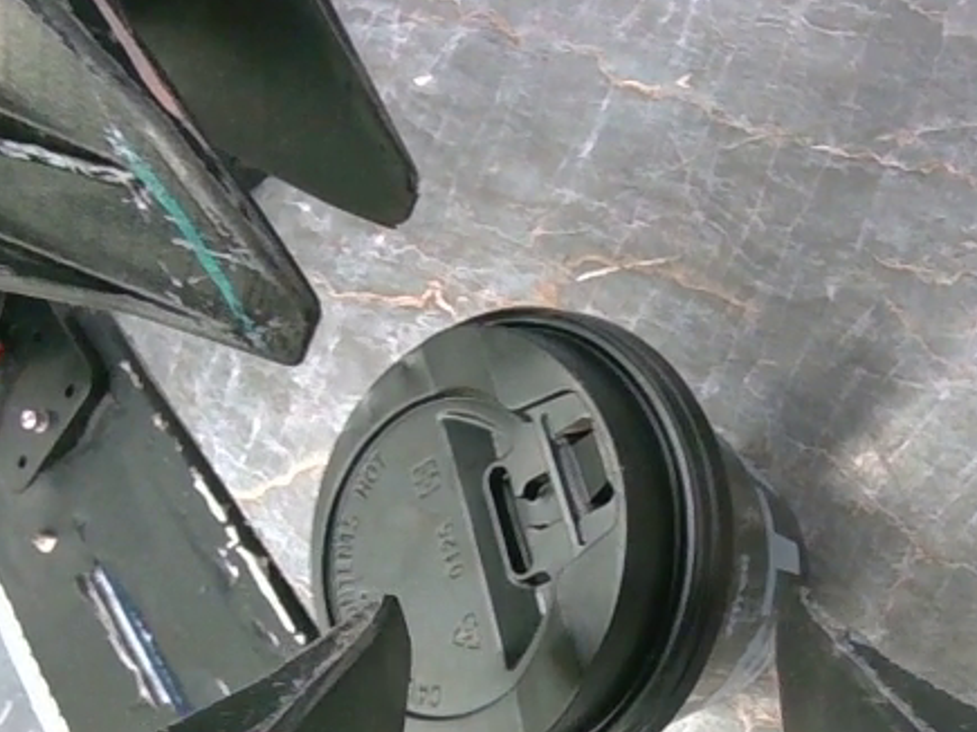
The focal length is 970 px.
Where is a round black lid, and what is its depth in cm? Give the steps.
Location: (504, 499)
Endpoints: (401, 363), (612, 710)
Span in pixels = sqrt((612 - 401)^2 + (710 - 363)^2) = 406 px
Actual span ≈ 7.7 cm
Distance from the camera = focal length * actual span / span in pixels = 970 * 7.7 / 406 = 18.4 cm
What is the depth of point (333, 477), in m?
0.193
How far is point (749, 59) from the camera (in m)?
0.281
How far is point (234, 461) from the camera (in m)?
0.364
